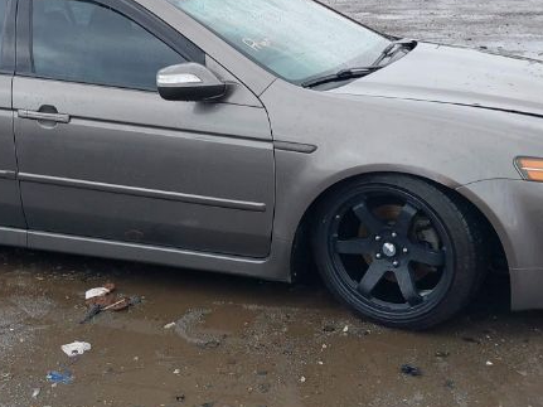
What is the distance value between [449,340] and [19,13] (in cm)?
255

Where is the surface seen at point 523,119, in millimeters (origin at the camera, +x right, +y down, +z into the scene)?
(1019, -346, 3758)

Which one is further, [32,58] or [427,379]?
[32,58]

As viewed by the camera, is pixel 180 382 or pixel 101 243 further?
pixel 101 243

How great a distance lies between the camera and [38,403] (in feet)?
11.5

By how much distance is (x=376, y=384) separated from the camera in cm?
356

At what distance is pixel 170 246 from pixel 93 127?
66 cm

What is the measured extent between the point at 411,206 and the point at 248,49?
103 centimetres

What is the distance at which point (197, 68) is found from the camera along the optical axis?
12.8ft

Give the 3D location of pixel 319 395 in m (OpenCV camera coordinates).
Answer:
(0.18, 0.73, 3.51)

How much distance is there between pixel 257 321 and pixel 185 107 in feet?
3.32

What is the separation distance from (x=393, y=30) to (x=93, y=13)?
369 inches

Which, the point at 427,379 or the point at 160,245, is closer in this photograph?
the point at 427,379

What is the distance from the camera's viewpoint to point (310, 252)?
4176mm

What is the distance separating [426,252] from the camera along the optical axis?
3845 millimetres

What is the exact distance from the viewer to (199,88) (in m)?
3.84

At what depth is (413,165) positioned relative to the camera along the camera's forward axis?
3.70 m

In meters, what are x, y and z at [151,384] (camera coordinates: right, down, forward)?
(-0.48, 0.72, 3.60)

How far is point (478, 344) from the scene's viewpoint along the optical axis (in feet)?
12.6

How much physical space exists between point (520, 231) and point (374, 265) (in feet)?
2.05

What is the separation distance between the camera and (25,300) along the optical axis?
439cm
